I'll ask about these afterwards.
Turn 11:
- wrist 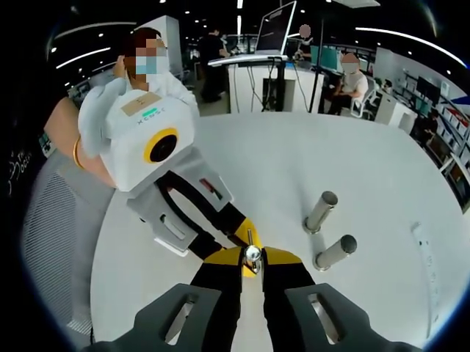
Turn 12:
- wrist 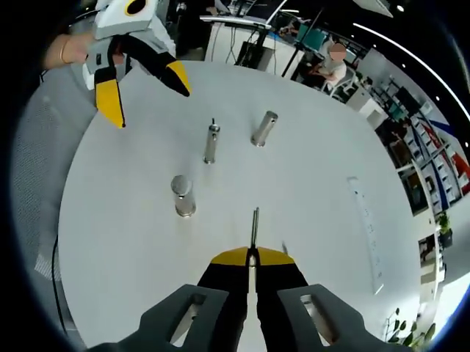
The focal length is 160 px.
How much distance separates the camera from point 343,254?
21.4 cm
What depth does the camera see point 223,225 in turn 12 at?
18.7 cm
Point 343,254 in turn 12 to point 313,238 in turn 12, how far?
8.1 cm
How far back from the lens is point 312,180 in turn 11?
24.9 cm
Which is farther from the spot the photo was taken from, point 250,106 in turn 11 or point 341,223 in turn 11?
point 250,106 in turn 11
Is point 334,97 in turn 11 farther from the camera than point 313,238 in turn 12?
yes
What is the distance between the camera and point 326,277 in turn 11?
14.0 cm
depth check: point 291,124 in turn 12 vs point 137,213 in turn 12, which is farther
point 291,124 in turn 12
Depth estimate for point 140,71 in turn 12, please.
30.0 cm
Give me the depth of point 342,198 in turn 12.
27.6 cm
